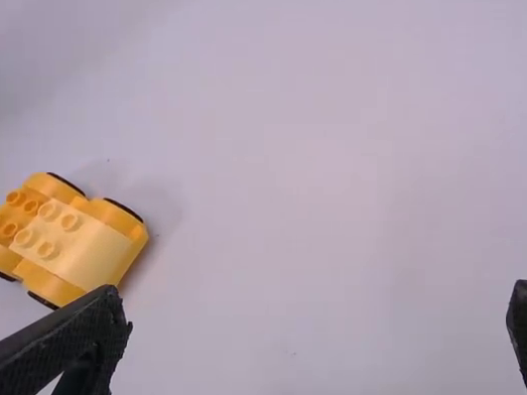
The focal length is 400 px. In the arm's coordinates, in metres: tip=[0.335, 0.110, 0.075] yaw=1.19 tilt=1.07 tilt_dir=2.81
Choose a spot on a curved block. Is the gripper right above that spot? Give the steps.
Curved block: pixel (84, 243)
Where the gripper would land: (341, 370)
Offset right in the image ≈ -0.124 m
Offset up in the image ≈ 0.054 m
Image right, in the arm's axes = (cos(yaw), sin(yaw)) = (cos(1.19), sin(1.19)) = (0.372, 0.928)
Image up, in the arm's axes = (-sin(yaw), cos(yaw)) = (-0.928, 0.372)
Move = offset right × image right + offset up × image up = -0.124 × (0.372, 0.928) + 0.054 × (-0.928, 0.372) = (-0.096, -0.095) m
Goal = tip + move = (0.335, 0.110) + (-0.096, -0.095) = (0.239, 0.015) m
Length of the move = √((-0.096)² + (-0.095)²) = 0.135 m
Lined up (within 0.02 m)? 0.135 ≥ 0.02, so no
